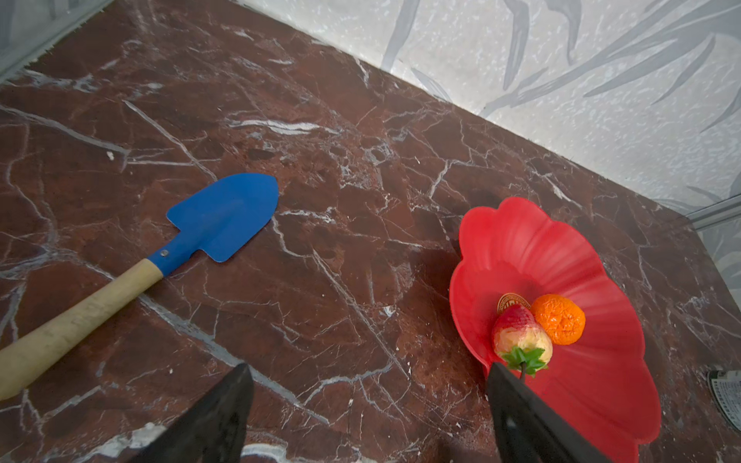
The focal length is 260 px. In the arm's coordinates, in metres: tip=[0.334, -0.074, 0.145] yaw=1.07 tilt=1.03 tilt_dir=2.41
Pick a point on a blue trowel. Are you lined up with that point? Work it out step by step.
Blue trowel: pixel (152, 264)
Spot straight below the gripper: (305, 386)
Gap right in the picture: about -0.121 m
Gap up in the picture: about 0.073 m
Picture right, in the arm's axes = (cos(yaw), sin(yaw)) = (cos(1.07), sin(1.07)) = (0.480, 0.877)
Picture up, in the arm's axes = (-sin(yaw), cos(yaw)) = (-0.877, 0.480)
Move = gap right * picture right + gap up * picture up = -0.121 * (0.480, 0.877) + 0.073 * (-0.877, 0.480) = (-0.122, -0.071) m
Target = tip + move = (0.334, -0.074) + (-0.122, -0.071) = (0.212, -0.145) m
Distance to move = sqrt((-0.122)^2 + (-0.071)^2) = 0.141 m
Lined up (within 0.02 m)? 0.141 >= 0.02, so no
